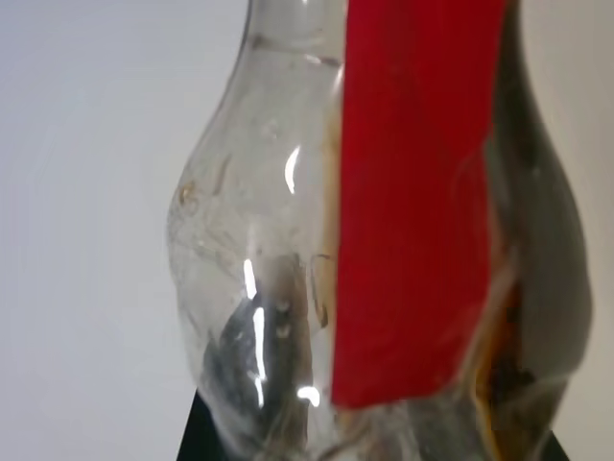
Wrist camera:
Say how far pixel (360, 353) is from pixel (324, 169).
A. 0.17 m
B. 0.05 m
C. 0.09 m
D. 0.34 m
C
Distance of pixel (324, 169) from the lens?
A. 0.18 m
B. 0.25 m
A
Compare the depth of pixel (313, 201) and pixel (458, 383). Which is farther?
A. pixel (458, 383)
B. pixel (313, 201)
B
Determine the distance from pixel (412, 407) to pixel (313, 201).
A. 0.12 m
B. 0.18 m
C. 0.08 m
A
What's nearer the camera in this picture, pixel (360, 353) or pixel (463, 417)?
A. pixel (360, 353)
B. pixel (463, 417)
B
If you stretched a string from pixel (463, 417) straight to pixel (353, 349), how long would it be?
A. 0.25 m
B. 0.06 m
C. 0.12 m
B
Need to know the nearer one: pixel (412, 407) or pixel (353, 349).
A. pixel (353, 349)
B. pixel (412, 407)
B
